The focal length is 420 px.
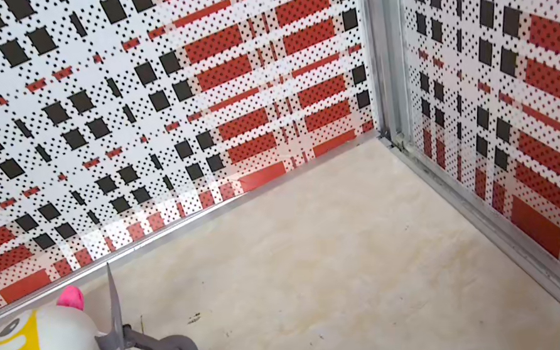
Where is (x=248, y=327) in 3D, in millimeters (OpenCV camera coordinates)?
(-30, 143, 407)

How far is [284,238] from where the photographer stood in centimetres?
48.9

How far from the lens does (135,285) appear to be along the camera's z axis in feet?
1.653

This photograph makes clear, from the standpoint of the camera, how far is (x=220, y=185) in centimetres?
61.7

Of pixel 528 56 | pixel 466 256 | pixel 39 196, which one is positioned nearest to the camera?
pixel 528 56

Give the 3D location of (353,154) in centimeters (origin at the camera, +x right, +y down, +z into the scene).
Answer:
(10.1, -2.2, 57.2)

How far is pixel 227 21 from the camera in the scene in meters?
0.523

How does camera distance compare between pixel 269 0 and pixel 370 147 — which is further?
pixel 370 147

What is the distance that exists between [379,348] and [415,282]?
74 millimetres

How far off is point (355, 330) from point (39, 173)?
0.419 metres

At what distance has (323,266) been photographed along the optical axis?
43.8cm

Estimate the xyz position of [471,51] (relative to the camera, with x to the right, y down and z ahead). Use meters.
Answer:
(0.194, -0.113, 0.440)

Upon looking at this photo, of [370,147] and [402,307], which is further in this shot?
[370,147]

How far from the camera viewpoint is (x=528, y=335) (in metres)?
0.316

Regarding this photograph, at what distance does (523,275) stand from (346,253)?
0.169 metres

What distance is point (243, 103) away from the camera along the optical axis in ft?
1.884

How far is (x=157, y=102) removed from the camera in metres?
0.543

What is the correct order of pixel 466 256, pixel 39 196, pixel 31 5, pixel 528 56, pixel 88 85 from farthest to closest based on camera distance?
pixel 39 196, pixel 88 85, pixel 31 5, pixel 466 256, pixel 528 56

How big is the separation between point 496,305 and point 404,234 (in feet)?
0.386

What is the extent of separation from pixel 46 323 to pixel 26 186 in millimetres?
216

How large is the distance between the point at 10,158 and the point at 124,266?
17.2 cm

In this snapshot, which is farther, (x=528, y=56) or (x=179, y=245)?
(x=179, y=245)

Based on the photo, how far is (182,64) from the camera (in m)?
0.531
